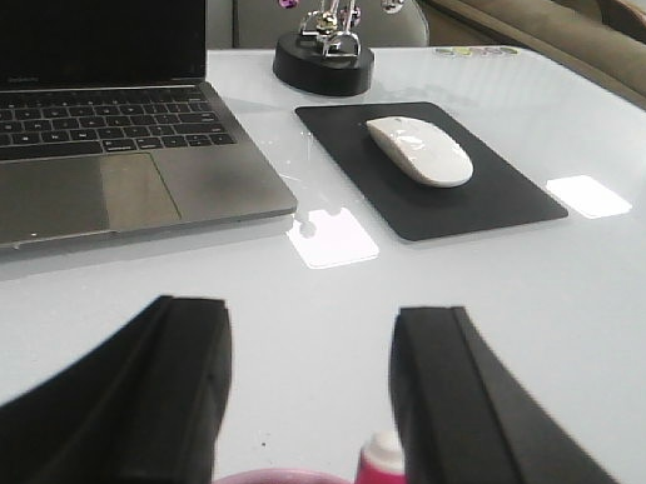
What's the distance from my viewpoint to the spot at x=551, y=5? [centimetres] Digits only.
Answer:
134.3
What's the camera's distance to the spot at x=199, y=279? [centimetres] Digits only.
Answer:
36.6
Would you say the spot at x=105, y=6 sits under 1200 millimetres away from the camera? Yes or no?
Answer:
Yes
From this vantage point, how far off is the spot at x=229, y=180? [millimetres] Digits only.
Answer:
440
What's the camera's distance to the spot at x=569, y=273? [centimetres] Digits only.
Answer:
44.0
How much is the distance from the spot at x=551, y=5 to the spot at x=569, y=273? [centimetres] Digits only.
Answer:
110.6
